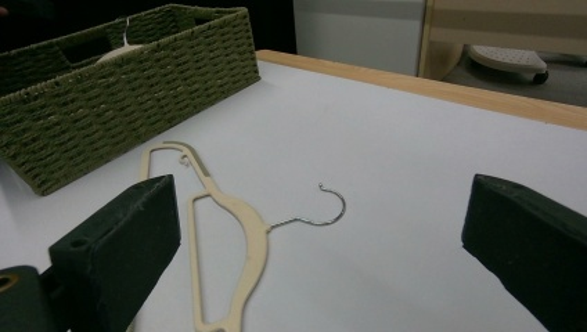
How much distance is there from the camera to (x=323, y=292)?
22.9cm

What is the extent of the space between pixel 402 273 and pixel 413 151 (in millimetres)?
156

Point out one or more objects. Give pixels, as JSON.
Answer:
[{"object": "hanger", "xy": [227, 235]}]

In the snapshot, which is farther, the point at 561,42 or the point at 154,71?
the point at 561,42

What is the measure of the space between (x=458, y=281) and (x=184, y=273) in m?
0.22

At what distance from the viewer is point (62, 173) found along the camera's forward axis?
0.38 meters

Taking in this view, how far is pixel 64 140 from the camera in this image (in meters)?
0.36

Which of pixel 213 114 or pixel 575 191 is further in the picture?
pixel 213 114

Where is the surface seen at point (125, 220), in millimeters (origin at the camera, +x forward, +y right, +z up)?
(65, -37, -12)

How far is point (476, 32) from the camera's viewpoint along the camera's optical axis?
123.8 centimetres

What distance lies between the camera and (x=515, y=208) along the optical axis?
0.225 ft

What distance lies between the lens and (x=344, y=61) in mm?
1698

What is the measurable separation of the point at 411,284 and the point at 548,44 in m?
1.35

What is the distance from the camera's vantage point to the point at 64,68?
0.54m

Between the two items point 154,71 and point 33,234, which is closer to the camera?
point 33,234

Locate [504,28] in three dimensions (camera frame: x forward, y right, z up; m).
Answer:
(1.171, 0.830, 0.540)

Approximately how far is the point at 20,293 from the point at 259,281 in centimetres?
20.6

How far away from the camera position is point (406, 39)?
1.41 metres
